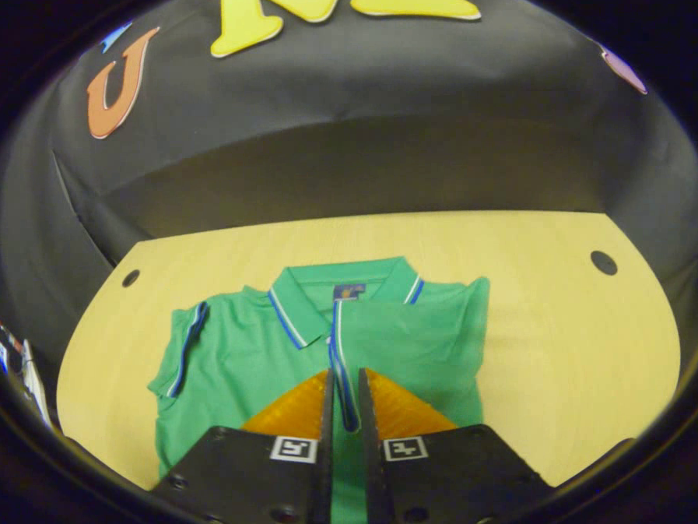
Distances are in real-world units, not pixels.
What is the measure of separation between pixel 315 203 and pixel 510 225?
12.13 inches

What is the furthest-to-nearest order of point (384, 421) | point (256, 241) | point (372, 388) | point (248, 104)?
point (256, 241) > point (248, 104) > point (372, 388) > point (384, 421)

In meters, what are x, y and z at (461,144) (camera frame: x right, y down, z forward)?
(0.142, -0.168, 0.257)

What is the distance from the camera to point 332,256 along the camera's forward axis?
12.92 inches

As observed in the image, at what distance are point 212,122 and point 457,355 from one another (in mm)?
427

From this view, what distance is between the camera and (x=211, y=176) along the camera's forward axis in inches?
12.88

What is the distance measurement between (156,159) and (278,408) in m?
0.454

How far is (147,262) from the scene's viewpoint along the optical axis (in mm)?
402

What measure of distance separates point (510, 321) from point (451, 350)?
78 mm

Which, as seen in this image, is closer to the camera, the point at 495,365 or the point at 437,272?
the point at 495,365

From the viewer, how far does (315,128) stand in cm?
26.0

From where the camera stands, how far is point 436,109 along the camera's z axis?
8.74 inches

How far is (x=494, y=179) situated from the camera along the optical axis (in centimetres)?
29.4

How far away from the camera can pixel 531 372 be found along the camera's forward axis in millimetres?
160

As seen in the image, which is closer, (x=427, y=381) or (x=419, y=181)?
(x=427, y=381)

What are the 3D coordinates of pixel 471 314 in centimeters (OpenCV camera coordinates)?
(11.5, 5.6, 20.8)

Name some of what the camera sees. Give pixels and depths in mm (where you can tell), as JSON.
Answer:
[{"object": "wooden table", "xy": [562, 353]}, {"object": "green polo shirt", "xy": [251, 353], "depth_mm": 217}]

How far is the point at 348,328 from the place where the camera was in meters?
0.223
